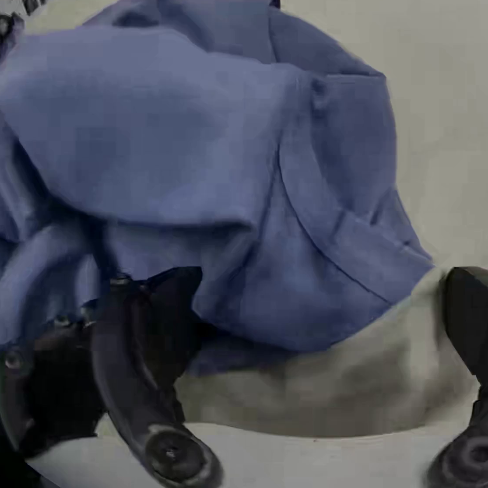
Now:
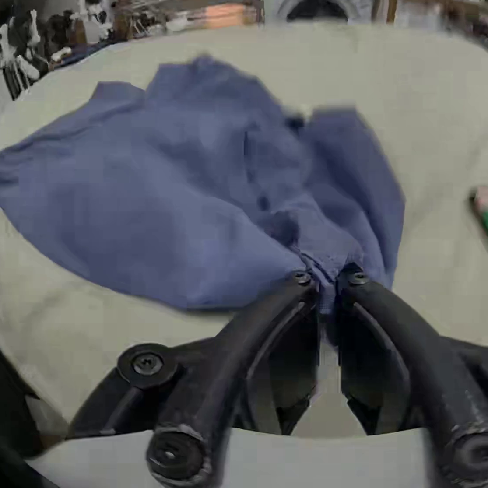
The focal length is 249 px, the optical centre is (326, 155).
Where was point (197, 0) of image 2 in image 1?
out of view
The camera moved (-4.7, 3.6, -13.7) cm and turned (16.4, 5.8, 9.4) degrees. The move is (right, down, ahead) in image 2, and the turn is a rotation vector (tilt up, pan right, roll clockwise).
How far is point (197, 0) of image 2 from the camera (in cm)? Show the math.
Same point in image 1: out of view, so can't triangulate
Estimated depth ≈ 126.9 cm
